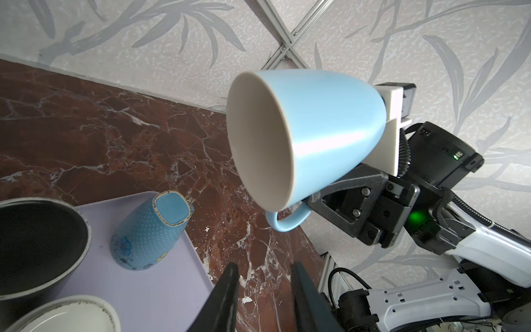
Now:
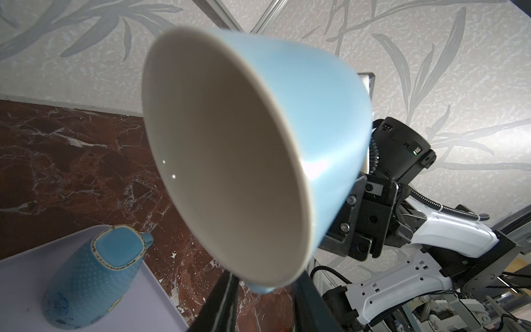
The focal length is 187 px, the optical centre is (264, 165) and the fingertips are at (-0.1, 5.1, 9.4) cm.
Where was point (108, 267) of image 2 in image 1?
[164, 222]
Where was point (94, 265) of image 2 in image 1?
[153, 218]
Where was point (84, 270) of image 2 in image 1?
[146, 221]
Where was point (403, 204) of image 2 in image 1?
[447, 209]
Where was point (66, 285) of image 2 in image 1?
[132, 231]
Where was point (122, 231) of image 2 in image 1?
[174, 196]
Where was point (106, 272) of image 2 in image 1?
[162, 225]
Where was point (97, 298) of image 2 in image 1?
[152, 247]
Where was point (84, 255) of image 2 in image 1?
[146, 209]
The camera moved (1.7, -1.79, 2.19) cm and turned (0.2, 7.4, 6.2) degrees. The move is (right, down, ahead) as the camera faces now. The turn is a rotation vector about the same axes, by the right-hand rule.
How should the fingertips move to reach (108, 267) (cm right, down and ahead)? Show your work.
Same point in image 1: (164, 222)
Lens distortion: small
Without the rotation = (164, 222) rotated by (-0.2, -7.4, -6.2) degrees = (138, 240)
Shift in x = 138 - 108 = 30 px
Pixels from centre = 138 - 264 = -126 px
Depth = (focal length * move right - pixels from centre * move ahead) / shift = (187 * 1.7 - (-126) * 2.19) / 30 = (317.9 - (-275.94)) / 30 = 593.84 / 30 = 19.8 cm
Right of the camera: about -16.7 cm
Down from the camera: about 10.2 cm
Offset = (right, down, depth) - fingertips = (-16.7, 10.2, 19.8) - (-0.1, 5.1, 9.4) = (-16.6, 5.1, 10.4) cm
Is that point where the fingertips would close? no
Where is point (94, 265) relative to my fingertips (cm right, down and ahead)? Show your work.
Same point in image 1: (153, 218)
Lens distortion: small
Without the rotation = (153, 218) rotated by (-0.2, -7.4, -6.2) degrees = (125, 238)
Shift in x = 125 - 94 = 31 px
Pixels from centre = 125 - 264 = -139 px
Depth = (focal length * move right - pixels from centre * move ahead) / shift = (187 * 1.7 - (-139) * 2.19) / 31 = (317.9 - (-304.41)) / 31 = 622.31 / 31 = 20.1 cm
Right of the camera: about -18.4 cm
Down from the camera: about 10.1 cm
Offset = (right, down, depth) - fingertips = (-18.4, 10.1, 20.1) - (-0.1, 5.1, 9.4) = (-18.3, 5.0, 10.7) cm
Is that point where the fingertips would close? no
